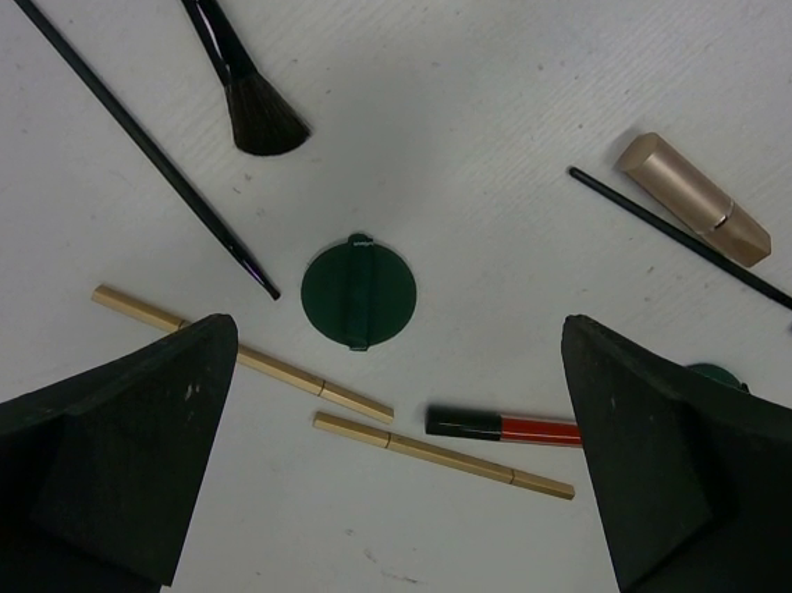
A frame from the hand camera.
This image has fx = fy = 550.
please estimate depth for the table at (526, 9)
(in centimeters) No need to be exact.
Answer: 22 centimeters
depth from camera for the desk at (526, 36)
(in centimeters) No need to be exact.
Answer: 22 centimeters
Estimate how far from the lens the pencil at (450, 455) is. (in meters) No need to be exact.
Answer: 0.29 meters
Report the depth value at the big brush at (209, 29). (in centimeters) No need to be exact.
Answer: 21 centimeters
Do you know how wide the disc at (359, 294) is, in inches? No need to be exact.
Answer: 2 inches
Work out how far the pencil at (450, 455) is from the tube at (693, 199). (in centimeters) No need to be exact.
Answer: 17 centimeters
